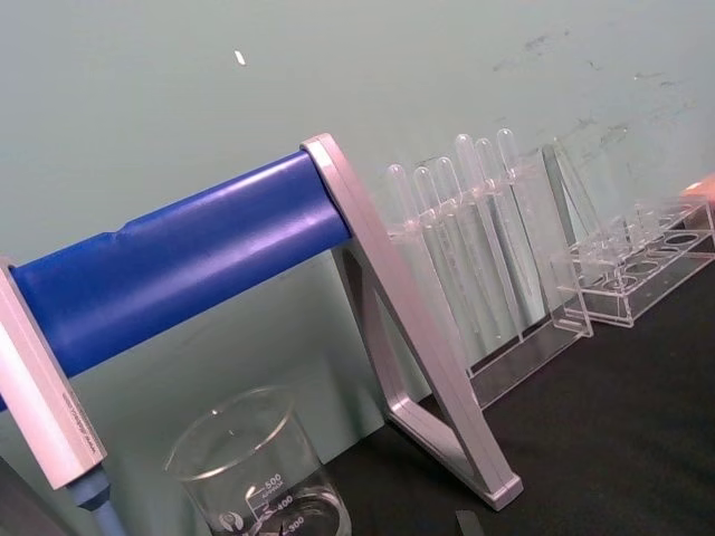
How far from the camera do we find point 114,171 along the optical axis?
0.39 m

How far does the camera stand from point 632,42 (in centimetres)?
62.9

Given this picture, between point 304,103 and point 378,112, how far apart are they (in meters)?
0.09

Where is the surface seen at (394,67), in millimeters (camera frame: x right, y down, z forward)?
(40, -217, 491)

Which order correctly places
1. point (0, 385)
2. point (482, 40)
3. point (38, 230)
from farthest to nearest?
point (482, 40) > point (38, 230) > point (0, 385)

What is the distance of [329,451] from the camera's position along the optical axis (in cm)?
48.7

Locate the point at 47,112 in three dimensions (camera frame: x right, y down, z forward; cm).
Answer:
(-26.5, -12.7, 37.0)

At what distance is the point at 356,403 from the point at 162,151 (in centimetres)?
33.3

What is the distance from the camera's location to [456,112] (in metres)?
0.53

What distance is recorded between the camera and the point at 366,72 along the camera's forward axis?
479 mm

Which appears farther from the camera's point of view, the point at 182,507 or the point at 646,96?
the point at 646,96

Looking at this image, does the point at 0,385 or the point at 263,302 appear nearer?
the point at 0,385

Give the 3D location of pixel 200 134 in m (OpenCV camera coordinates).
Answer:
(-0.152, -0.121, 0.420)

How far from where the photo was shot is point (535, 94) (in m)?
0.57

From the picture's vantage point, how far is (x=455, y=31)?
0.52 metres

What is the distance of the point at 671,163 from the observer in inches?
27.09

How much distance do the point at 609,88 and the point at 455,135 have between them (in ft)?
0.90

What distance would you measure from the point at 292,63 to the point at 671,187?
62.0 cm

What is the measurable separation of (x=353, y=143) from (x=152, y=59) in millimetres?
208

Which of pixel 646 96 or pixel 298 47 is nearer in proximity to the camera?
pixel 298 47

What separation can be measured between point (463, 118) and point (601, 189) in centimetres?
25.5

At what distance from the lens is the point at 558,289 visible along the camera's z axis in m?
0.55

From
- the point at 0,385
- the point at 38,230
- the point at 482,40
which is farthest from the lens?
the point at 482,40
